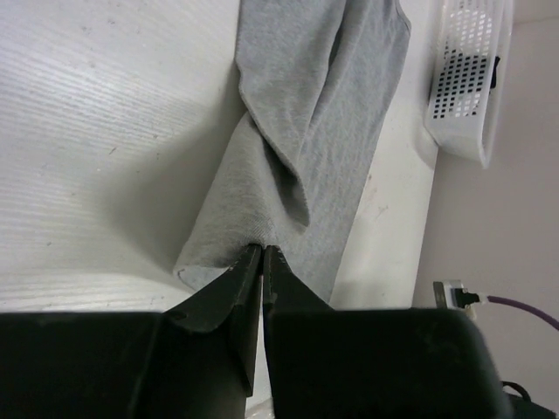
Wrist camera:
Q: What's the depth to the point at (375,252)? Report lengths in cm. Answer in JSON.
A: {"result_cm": 55.3}
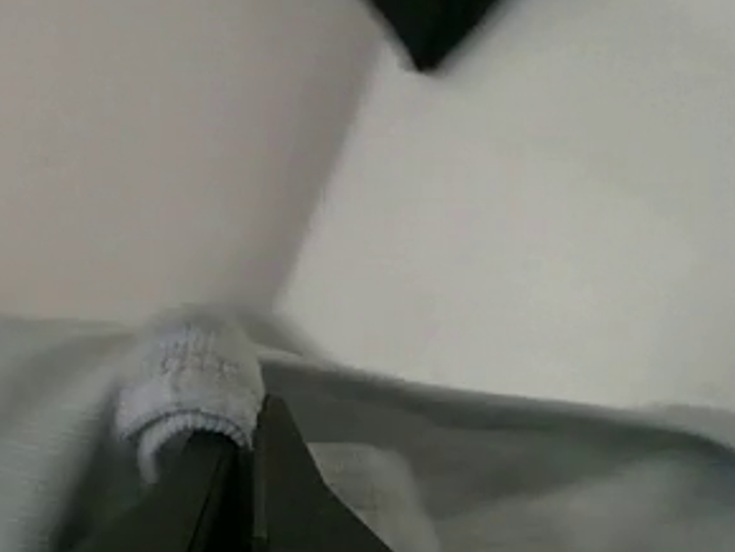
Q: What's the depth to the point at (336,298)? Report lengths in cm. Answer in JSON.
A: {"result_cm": 59.7}
